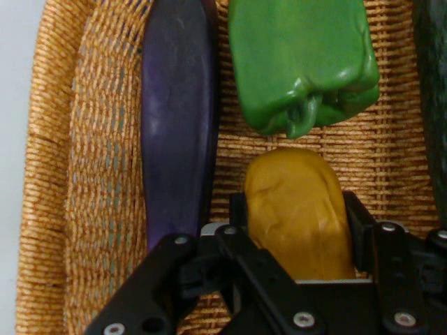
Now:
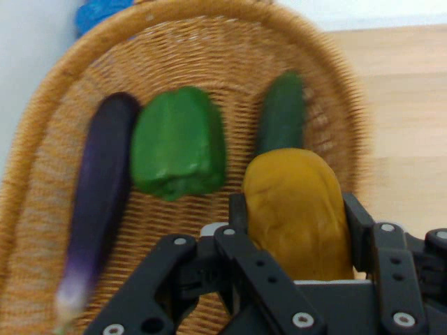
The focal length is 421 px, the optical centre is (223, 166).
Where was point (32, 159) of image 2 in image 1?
[67, 97]
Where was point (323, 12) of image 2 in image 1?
out of view
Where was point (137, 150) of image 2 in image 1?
[240, 57]
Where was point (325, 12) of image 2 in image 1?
out of view
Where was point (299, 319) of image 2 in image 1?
on the gripper
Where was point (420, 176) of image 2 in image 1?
out of view
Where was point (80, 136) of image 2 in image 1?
[131, 56]
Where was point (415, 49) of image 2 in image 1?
out of view
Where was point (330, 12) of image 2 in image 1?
out of view
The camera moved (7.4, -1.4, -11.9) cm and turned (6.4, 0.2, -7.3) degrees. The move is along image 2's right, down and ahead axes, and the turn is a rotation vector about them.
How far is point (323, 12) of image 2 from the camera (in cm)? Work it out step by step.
In image 1: out of view, so can't triangulate
Estimated depth ≈ 39.5 cm
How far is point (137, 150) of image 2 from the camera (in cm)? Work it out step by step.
In image 1: (240, 57)
Lens distortion: small
Without the rotation = (240, 57) rotated by (-6.4, -0.2, 7.3) degrees = (249, 109)
Shift in x = 249 - 137 = 112 px
Pixels from centre = 249 - 223 = 26 px
Depth = (focal length · move right - pixels from centre · move ahead) / shift = (421 · 7.4 - 26 · (-11.9)) / 112 = (3115.4 - (-309.4)) / 112 = 3424.8 / 112 = 30.6 cm
